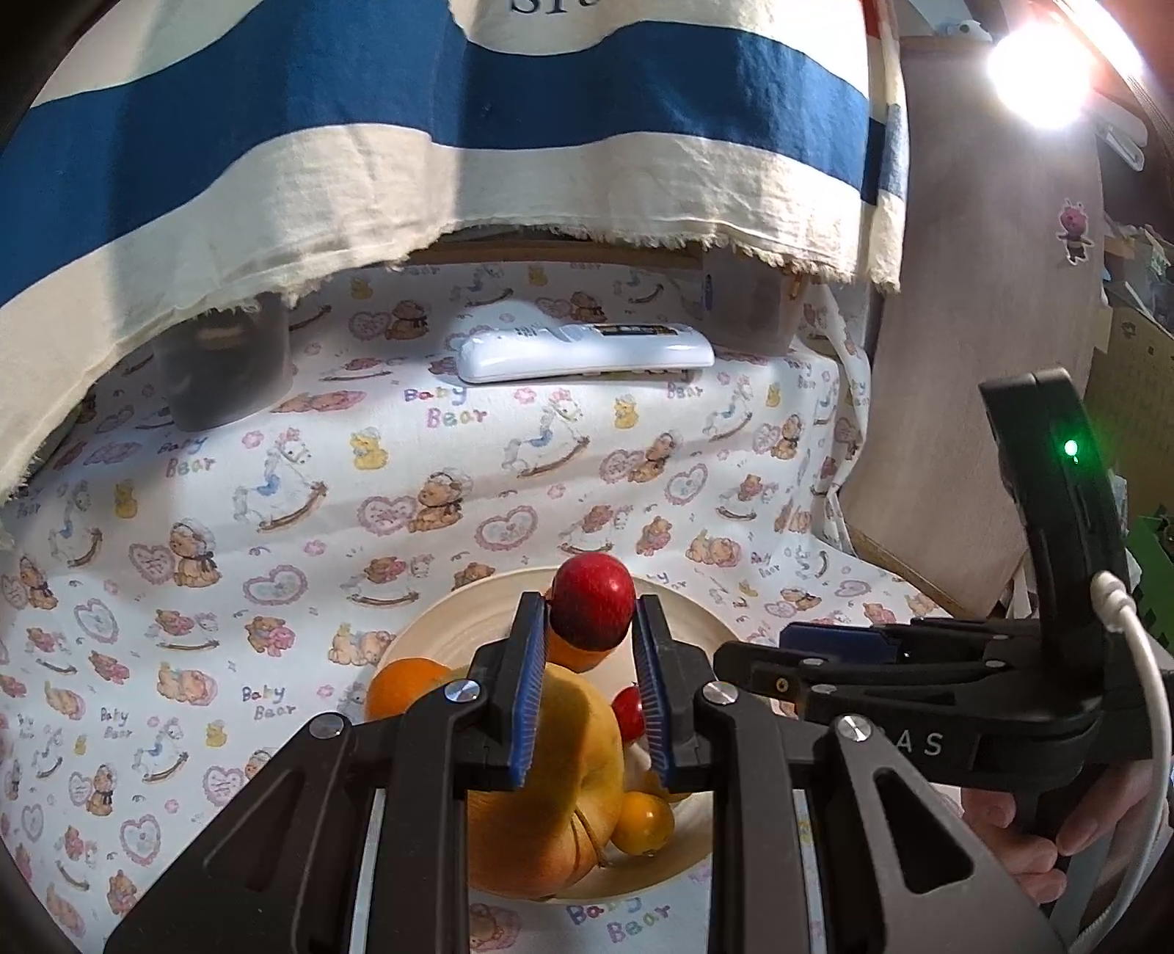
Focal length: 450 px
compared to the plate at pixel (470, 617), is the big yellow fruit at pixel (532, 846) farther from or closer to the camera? closer
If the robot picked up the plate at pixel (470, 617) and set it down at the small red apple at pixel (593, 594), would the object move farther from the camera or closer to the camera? closer
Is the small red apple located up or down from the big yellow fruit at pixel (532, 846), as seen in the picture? up
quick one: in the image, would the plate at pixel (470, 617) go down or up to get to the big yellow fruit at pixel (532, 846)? down
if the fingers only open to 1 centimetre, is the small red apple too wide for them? yes
